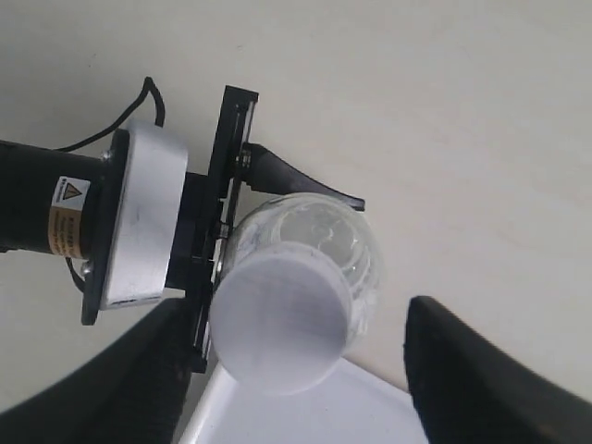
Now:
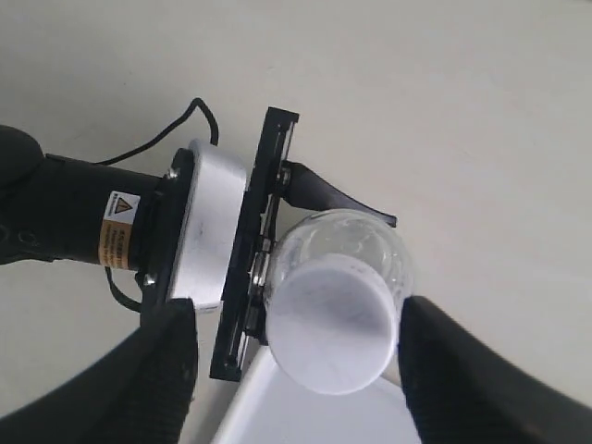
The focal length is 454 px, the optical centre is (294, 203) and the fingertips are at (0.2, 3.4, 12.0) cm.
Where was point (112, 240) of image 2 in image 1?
[61, 227]
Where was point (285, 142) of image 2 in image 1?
[245, 124]
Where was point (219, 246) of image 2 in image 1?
[160, 232]
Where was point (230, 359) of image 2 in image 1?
[195, 350]
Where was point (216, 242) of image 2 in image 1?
[157, 228]
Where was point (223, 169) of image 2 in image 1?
[162, 150]
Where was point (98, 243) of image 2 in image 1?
[47, 231]
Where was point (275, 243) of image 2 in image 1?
[233, 230]
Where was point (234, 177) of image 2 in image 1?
[175, 157]
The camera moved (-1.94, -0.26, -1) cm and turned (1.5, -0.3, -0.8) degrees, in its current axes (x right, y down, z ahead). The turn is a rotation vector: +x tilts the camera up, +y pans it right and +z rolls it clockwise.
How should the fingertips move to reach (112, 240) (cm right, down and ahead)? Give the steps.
Match in image 1: (61, 227)
Lens distortion: small
Corrected for the turn = (61, 227) rotated by (-1.5, 0.3, 0.8) degrees = (63, 236)
Disparity in x = 63 - 112 = -49 px
Pixels from centre = 63 - 294 = -231 px
Depth = (focal length * move right - pixels from centre * move ahead) / disparity = (454 * (-1.94) - (-231) * (-1)) / (-49) = (-880.76 - 231) / (-49) = -1111.76 / (-49) = 22.7 cm
Right of the camera = (x - centre x) * depth / focal length = (112 - 294) * 22.7 / 454 = -9.1 cm
Down from the camera = (y - centre y) * depth / focal length = (240 - 203) * 22.7 / 454 = 1.8 cm
From the fingertips = (right, down, depth) - fingertips = (-9.1, 1.8, 22.7) - (0.2, 3.4, 12.0) = (-9.3, -1.6, 10.7) cm
Would the fingertips close on that exact spot? no
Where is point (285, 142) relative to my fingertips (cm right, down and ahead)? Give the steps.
Match in image 1: (245, 124)
Lens distortion: small
Corrected for the turn = (245, 124) rotated by (-1.5, 0.3, 0.8) degrees = (249, 136)
Disparity in x = 249 - 285 = -36 px
Pixels from centre = 249 - 294 = -45 px
Depth = (focal length * move right - pixels from centre * move ahead) / disparity = (454 * (-1.94) - (-45) * (-1)) / (-36) = (-880.76 - 45) / (-36) = -925.76 / (-36) = 25.7 cm
Right of the camera = (x - centre x) * depth / focal length = (285 - 294) * 25.7 / 454 = -0.5 cm
Down from the camera = (y - centre y) * depth / focal length = (142 - 203) * 25.7 / 454 = -3.5 cm
From the fingertips = (right, down, depth) - fingertips = (-0.5, -3.5, 25.7) - (0.2, 3.4, 12.0) = (-0.7, -6.9, 13.7) cm
Would the fingertips close on that exact spot? no
